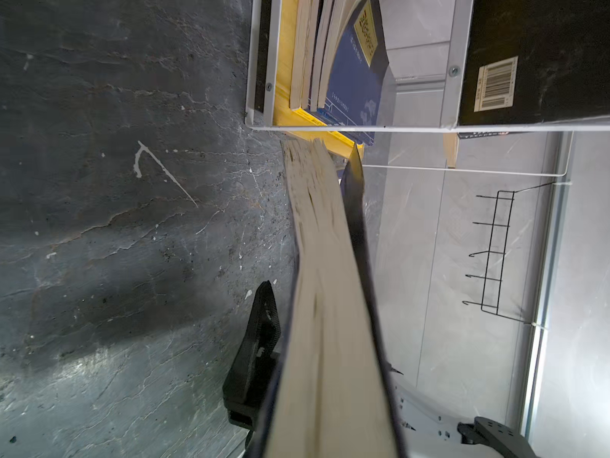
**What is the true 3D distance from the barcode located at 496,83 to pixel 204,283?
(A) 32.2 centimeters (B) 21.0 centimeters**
A

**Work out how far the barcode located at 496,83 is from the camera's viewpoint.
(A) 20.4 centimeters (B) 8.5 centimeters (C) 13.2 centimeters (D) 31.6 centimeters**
A

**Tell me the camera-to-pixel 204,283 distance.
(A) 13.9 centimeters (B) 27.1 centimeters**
B

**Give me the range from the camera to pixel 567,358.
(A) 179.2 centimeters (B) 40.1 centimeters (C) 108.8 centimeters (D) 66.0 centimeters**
D

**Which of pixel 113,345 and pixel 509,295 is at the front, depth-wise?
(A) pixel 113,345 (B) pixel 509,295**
A

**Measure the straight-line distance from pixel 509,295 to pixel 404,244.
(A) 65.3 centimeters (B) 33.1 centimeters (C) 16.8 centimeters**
B

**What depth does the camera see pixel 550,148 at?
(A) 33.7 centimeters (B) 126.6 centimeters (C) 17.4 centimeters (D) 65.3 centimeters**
D

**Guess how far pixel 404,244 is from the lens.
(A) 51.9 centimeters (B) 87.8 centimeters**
B

